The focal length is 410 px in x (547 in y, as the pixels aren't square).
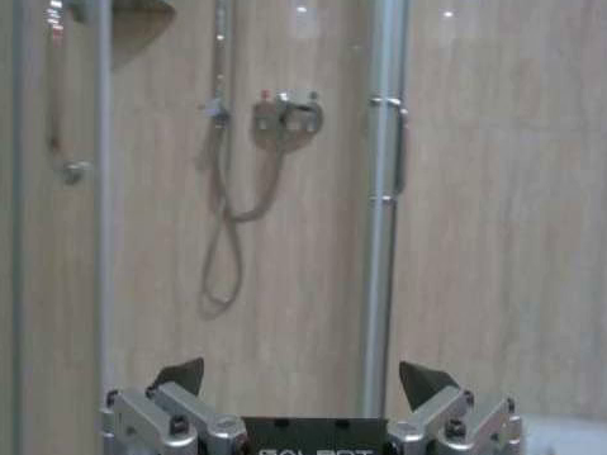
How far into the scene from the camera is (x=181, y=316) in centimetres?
129.7

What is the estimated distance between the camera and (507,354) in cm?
125.5

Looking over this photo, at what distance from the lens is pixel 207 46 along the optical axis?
4.155 ft

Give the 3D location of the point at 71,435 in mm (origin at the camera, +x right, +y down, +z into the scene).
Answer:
(-647, 434, 1115)

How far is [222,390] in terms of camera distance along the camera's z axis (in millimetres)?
1298

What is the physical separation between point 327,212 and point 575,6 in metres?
0.820

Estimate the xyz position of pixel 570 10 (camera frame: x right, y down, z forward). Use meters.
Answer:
(0.756, -0.460, 1.217)

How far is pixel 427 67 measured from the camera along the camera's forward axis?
1.245 m

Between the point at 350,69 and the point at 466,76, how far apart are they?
339mm

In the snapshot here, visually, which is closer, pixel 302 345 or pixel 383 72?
pixel 383 72

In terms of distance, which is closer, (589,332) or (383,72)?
(383,72)

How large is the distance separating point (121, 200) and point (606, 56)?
144.1 centimetres

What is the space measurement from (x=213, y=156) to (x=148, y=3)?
0.394 meters

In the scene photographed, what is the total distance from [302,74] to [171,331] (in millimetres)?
729

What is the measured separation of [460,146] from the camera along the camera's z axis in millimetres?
1249

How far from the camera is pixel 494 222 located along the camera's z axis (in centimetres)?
125.0

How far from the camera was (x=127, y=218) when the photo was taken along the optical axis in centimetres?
129.6

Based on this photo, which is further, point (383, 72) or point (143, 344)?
point (143, 344)

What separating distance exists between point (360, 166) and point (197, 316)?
61.3cm

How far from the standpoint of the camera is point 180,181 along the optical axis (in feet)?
4.218

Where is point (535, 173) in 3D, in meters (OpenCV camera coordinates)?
(0.674, -0.119, 1.242)
